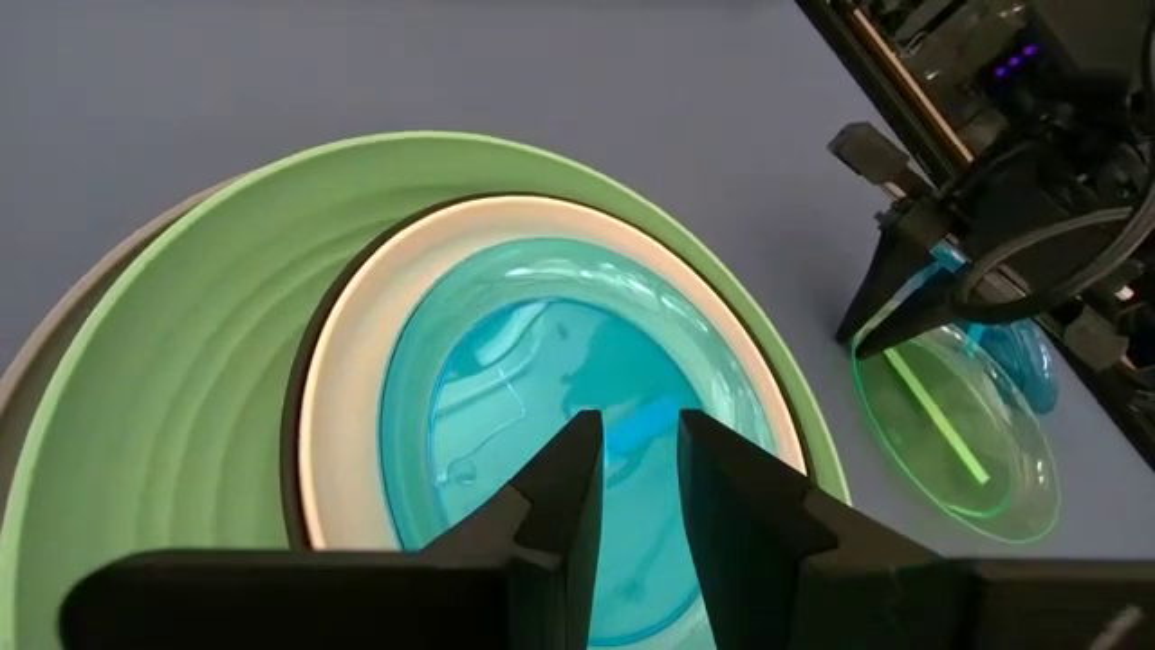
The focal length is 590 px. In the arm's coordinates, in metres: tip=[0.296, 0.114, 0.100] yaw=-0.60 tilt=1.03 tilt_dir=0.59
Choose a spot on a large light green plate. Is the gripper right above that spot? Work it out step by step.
Large light green plate: at (150, 457)
Where the gripper would land: (428, 551)
Offset right in the picture ≈ -0.082 m
Offset up in the picture ≈ 0.008 m
Picture right, in the arm's axes = (cos(yaw), sin(yaw)) = (cos(-0.60), sin(-0.60)) = (0.825, -0.565)
Picture up, in the arm's axes = (-sin(yaw), cos(yaw)) = (0.565, 0.825)
Move = offset right × picture right + offset up × picture up = -0.082 × (0.825, -0.565) + 0.008 × (0.565, 0.825) = (-0.063, 0.053) m
New position = tip + move = (0.296, 0.114) + (-0.063, 0.053) = (0.233, 0.167) m
Distance to move = √((-0.063)² + 0.053²) = 0.082 m
Lined up (within 0.02 m)? 0.082 ≥ 0.02, so no
